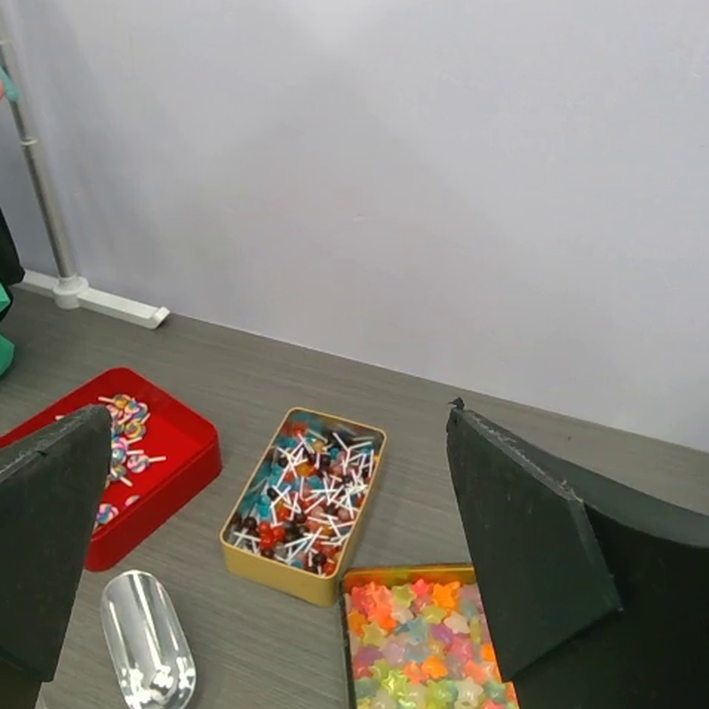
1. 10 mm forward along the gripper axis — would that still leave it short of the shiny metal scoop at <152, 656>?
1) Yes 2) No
1
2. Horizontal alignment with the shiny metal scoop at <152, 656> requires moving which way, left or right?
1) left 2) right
1
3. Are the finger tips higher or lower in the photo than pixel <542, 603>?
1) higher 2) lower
1
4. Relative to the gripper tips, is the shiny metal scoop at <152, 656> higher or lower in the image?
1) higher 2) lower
2
